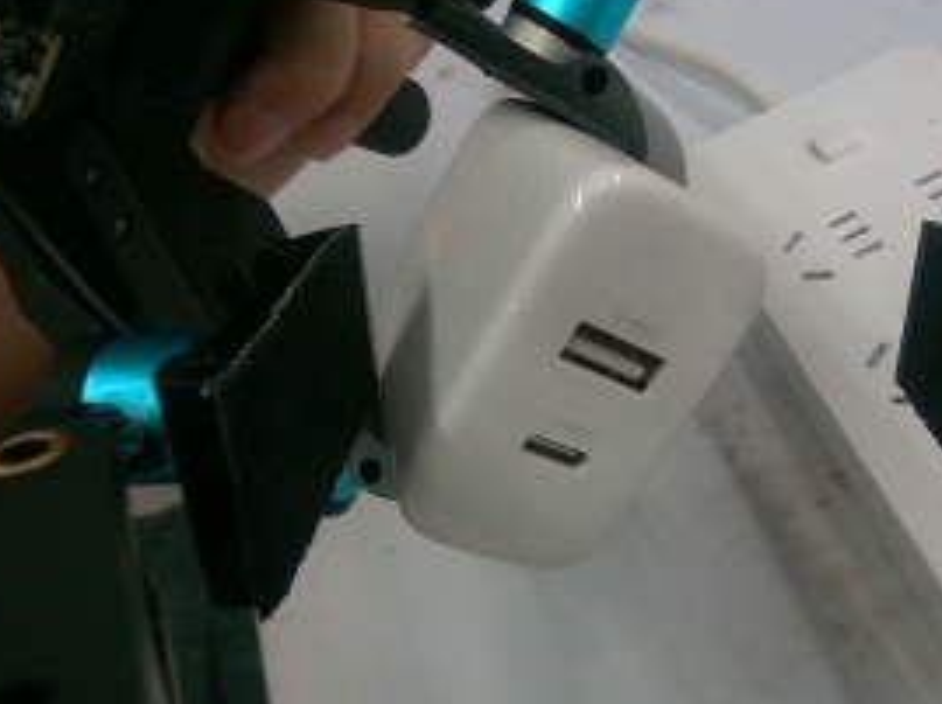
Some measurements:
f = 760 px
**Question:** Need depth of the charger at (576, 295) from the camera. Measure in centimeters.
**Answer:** Roughly 10.1 cm.

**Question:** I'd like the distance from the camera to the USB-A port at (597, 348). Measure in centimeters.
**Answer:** 10.4 cm, roughly.

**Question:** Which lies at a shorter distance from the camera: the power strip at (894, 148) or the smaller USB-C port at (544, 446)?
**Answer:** Going with the smaller USB-C port.

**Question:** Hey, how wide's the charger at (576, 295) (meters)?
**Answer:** I'd say 0.047 m.

